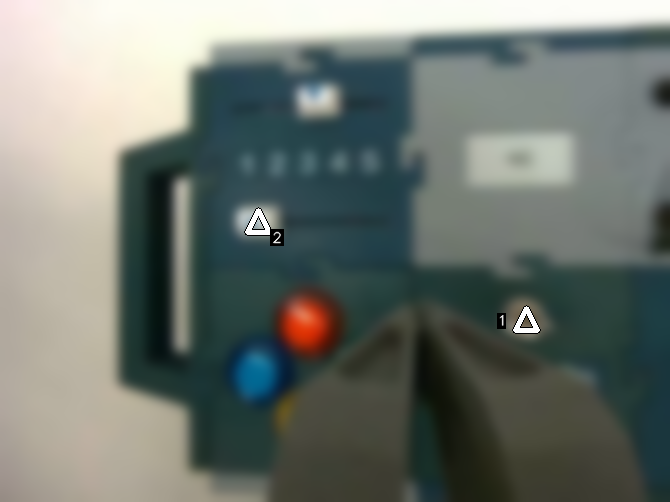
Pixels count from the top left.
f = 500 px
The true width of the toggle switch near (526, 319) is 2 cm.
